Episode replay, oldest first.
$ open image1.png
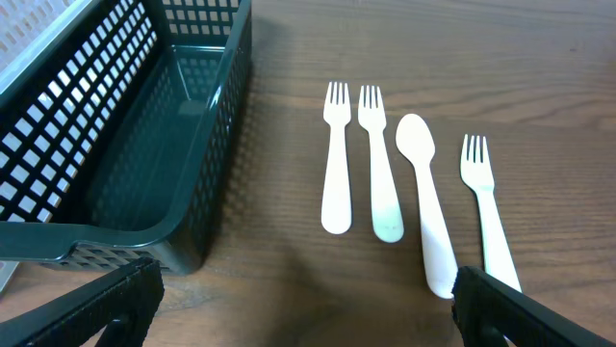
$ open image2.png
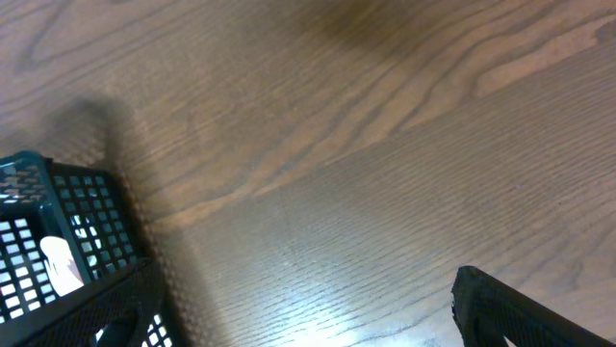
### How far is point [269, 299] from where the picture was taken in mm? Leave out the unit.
302

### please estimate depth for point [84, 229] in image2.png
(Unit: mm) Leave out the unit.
260

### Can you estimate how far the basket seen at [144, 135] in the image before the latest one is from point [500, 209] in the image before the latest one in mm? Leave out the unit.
307

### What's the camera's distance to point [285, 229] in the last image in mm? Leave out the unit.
299

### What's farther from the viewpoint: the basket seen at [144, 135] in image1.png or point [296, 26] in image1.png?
point [296, 26] in image1.png

